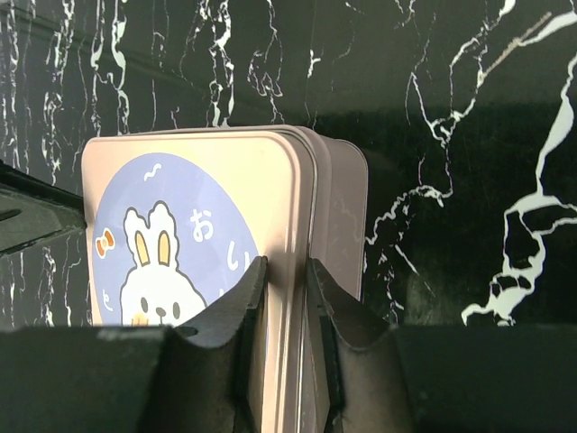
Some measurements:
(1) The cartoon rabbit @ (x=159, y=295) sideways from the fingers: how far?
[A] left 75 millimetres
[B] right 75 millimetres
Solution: [A]
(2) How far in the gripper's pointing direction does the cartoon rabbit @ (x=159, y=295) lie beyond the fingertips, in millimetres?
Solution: 17 millimetres
